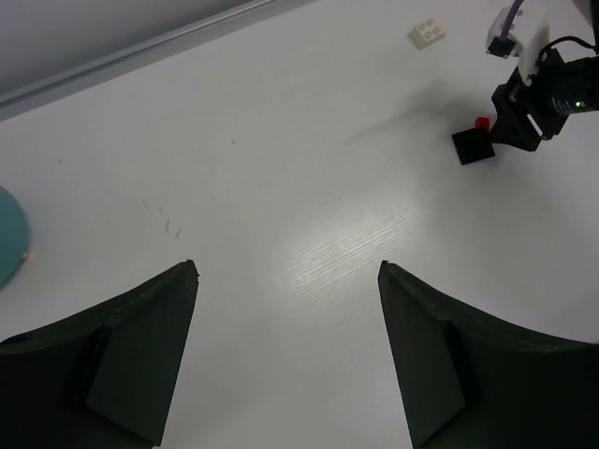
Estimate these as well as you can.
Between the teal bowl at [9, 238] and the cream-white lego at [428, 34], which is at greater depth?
The cream-white lego.
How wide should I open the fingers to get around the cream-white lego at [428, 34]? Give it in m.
0.050 meters.
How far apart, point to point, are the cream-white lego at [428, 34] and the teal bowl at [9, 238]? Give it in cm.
61.0 centimeters.
